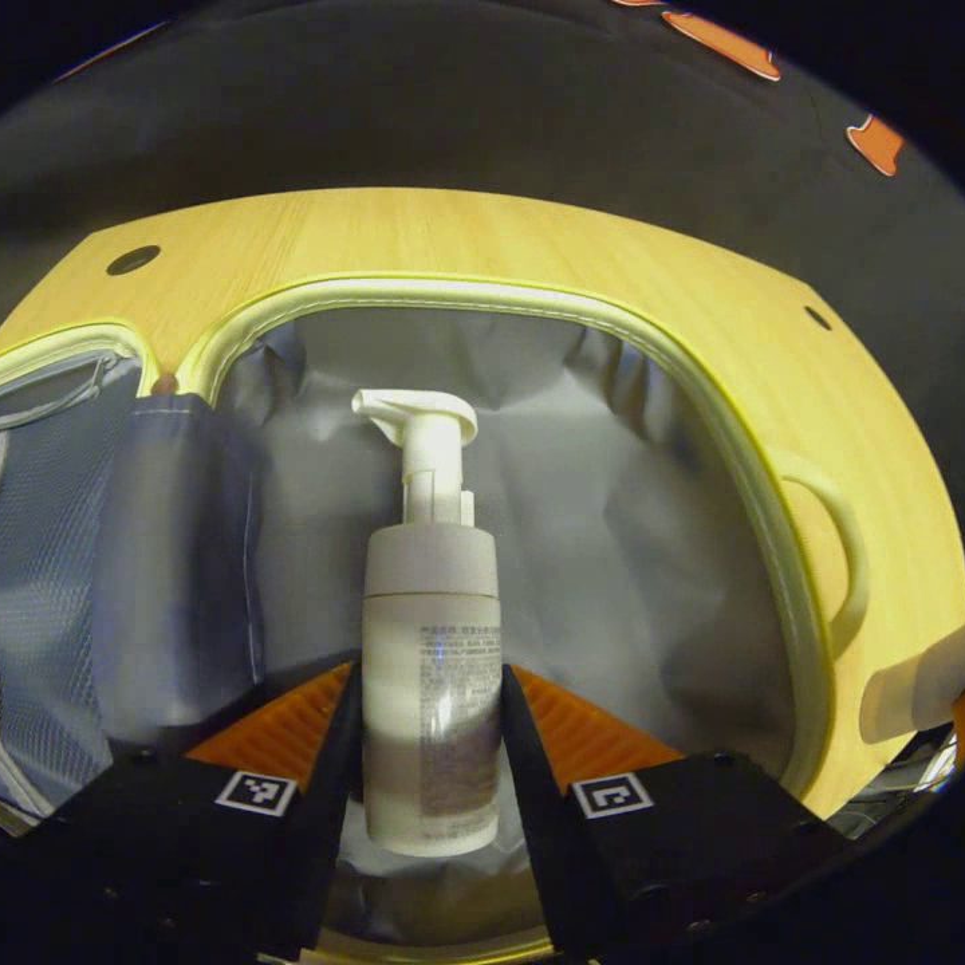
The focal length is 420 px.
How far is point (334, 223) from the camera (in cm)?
30.6
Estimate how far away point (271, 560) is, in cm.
15.9
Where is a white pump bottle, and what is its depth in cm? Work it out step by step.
Location: (432, 598)
Edges: (363, 624), (499, 620)
Size in the image = √((499 − 363)² + (624 − 620)²) = 136 px
Physical size ≈ 4.3 cm
Distance = focal length × physical size / size in the image = 420 × 4.3 / 136 = 13.3 cm
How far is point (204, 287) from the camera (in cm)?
25.0
